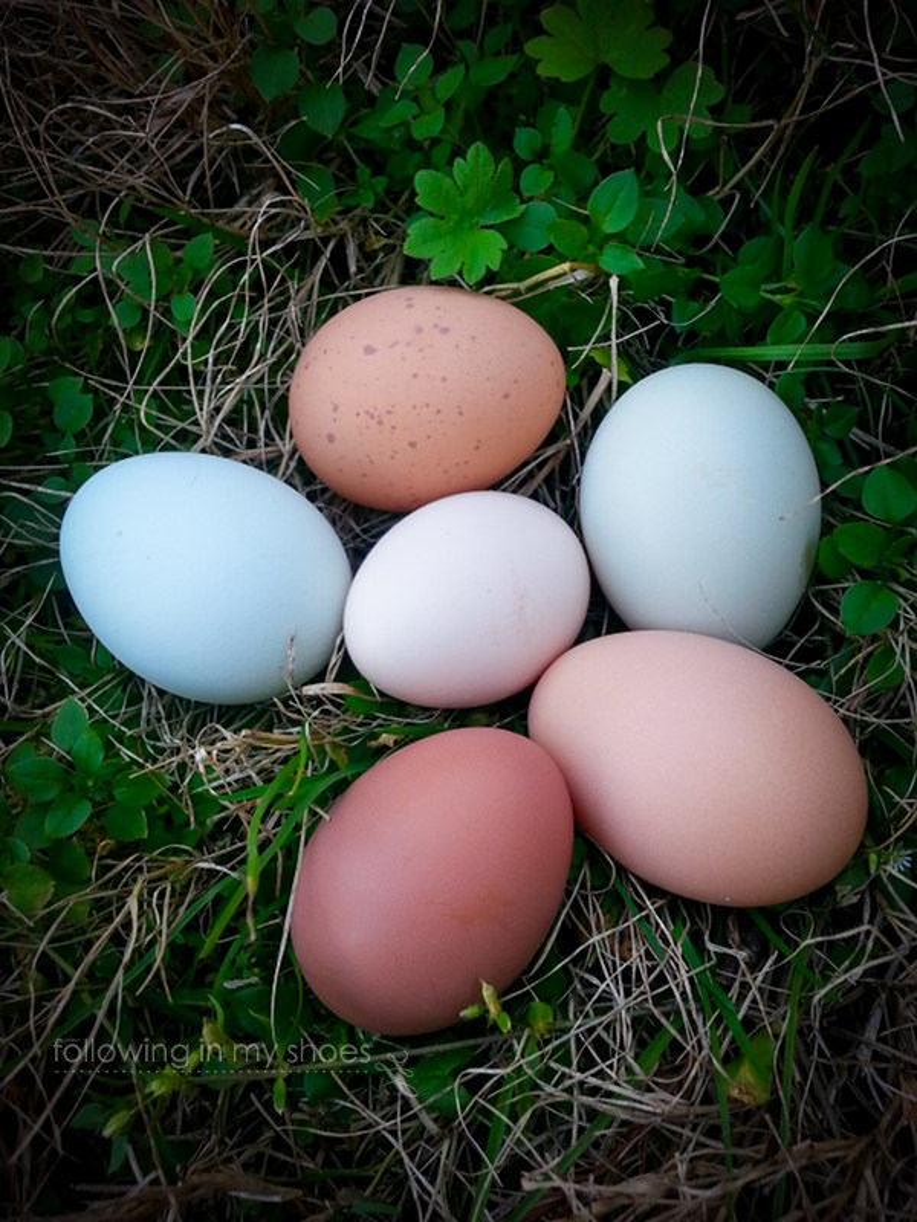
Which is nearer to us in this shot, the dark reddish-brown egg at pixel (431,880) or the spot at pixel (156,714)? the dark reddish-brown egg at pixel (431,880)
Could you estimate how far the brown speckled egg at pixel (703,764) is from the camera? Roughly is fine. ~21 cm
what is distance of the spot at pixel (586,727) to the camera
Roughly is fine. ~22 cm
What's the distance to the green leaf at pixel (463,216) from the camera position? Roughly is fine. ~24 cm
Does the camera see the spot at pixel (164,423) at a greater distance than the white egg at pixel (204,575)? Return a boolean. true
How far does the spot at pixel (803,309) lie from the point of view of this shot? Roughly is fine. ~24 cm
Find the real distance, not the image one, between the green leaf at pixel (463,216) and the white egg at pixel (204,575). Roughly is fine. ~9 cm
